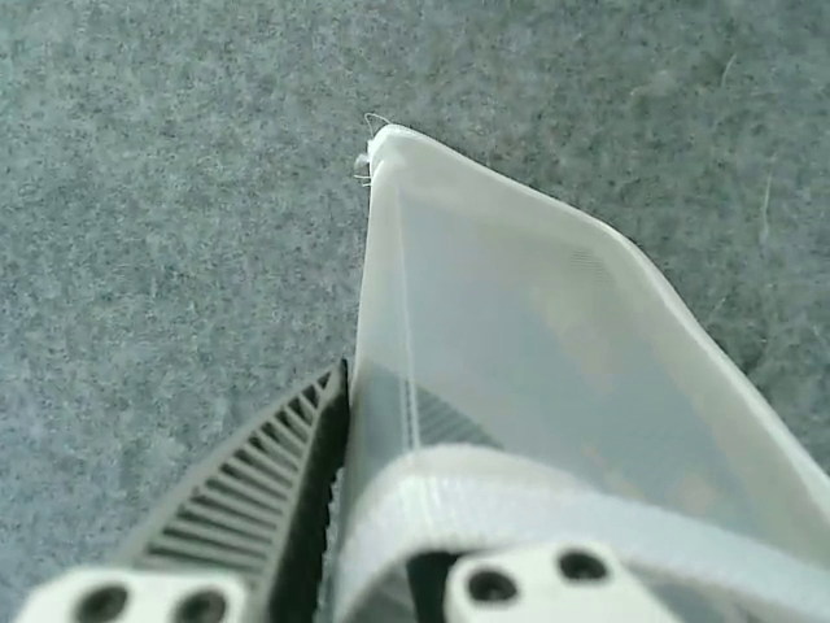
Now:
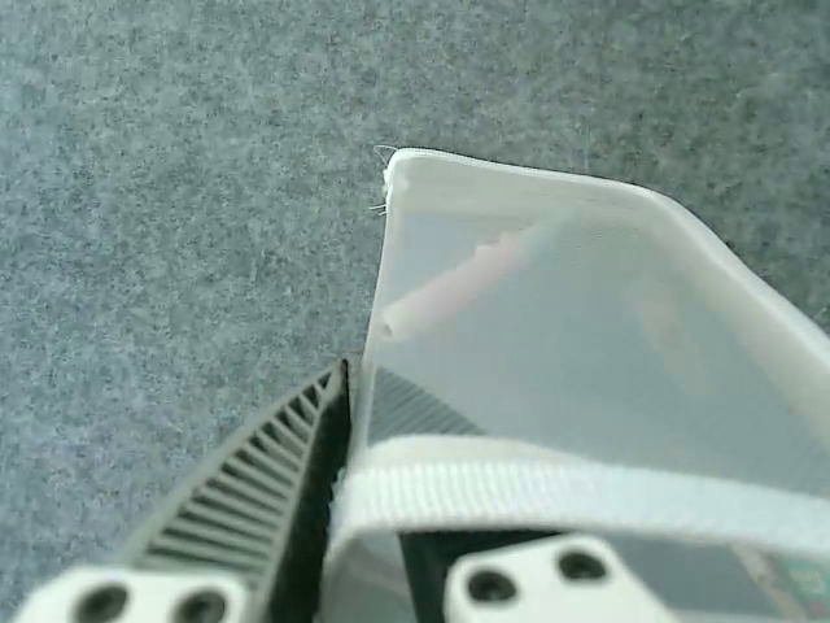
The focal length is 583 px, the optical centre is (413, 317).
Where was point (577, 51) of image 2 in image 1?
[474, 54]
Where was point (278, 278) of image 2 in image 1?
[177, 293]
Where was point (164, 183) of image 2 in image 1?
[51, 199]
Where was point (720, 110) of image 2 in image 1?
[616, 109]
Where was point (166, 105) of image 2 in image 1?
[51, 118]
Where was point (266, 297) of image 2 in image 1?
[166, 314]
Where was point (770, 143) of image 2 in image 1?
[665, 139]
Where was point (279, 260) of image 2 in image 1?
[178, 274]
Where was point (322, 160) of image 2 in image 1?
[219, 169]
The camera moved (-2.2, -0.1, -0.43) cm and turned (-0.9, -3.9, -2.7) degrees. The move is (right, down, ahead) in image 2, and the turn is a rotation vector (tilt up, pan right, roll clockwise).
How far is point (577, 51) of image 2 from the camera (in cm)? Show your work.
In image 1: (474, 54)
Lens distortion: small
Corrected for the turn = (474, 54) rotated by (0.9, 3.9, 2.7) degrees = (528, 44)
Shift in x = 528 - 577 = -49 px
Pixels from centre = 528 - 413 = 115 px
Depth = (focal length · move right - pixels from centre · move ahead) / shift = (583 · (-2.2) - 115 · (-0.43)) / (-49) = (-1282.6 - (-49.45)) / (-49) = -1233.15 / (-49) = 25.2 cm
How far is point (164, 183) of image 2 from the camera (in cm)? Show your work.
In image 1: (51, 199)
Lens distortion: small
Corrected for the turn = (51, 199) rotated by (0.9, 3.9, 2.7) degrees = (109, 179)
Shift in x = 109 - 164 = -55 px
Pixels from centre = 109 - 413 = -304 px
Depth = (focal length · move right - pixels from centre · move ahead) / shift = (583 · (-2.2) - (-304) · (-0.43)) / (-55) = (-1282.6 - 130.72) / (-55) = -1413.32 / (-55) = 25.7 cm
